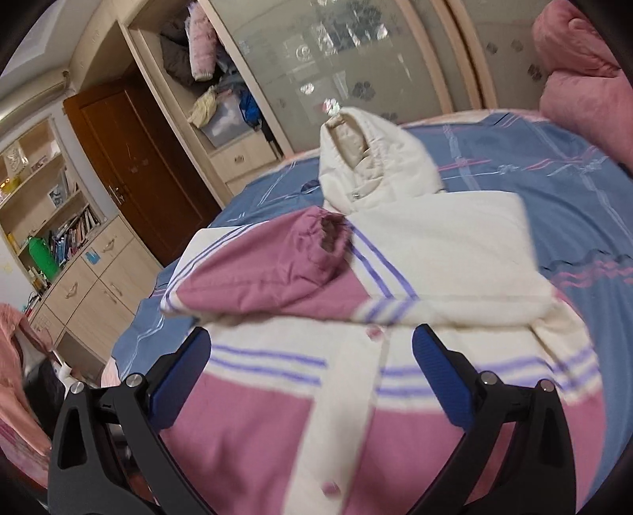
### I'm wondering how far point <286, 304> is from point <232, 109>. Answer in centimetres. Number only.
123

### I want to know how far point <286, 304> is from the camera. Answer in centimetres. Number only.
30

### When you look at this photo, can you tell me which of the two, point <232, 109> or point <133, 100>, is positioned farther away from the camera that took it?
point <133, 100>

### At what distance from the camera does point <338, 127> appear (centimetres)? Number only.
53

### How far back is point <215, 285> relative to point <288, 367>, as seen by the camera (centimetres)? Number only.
8

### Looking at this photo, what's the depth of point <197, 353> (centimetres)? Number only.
10

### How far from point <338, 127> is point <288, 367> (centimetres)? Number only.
53

